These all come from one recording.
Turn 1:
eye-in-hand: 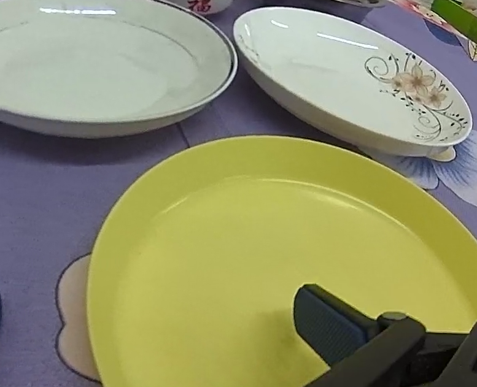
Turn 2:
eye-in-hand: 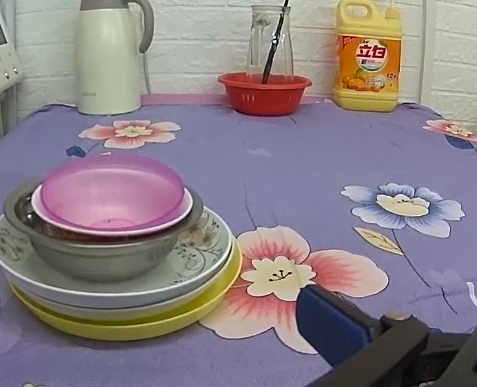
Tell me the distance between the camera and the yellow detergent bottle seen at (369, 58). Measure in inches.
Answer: 35.2 inches.
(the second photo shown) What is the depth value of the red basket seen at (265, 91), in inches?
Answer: 32.2 inches.
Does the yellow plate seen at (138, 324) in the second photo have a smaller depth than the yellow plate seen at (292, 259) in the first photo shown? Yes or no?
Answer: No.
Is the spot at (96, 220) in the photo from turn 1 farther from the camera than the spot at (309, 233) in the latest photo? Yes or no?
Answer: No.
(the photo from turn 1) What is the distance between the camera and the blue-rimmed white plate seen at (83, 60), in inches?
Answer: 10.3 inches.
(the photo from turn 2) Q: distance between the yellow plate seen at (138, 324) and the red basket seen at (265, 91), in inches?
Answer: 24.5 inches.
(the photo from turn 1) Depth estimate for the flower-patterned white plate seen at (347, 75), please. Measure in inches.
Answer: 13.6 inches.
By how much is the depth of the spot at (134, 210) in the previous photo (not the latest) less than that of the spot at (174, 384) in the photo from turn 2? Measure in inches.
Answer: 2.9 inches.
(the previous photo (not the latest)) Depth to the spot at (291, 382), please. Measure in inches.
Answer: 5.9 inches.
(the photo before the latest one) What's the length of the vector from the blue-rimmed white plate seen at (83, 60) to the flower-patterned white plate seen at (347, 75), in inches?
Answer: 7.9 inches.
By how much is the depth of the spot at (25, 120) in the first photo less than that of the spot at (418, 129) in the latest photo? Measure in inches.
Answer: 24.1 inches.
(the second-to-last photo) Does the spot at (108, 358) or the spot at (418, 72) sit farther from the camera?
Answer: The spot at (418, 72).
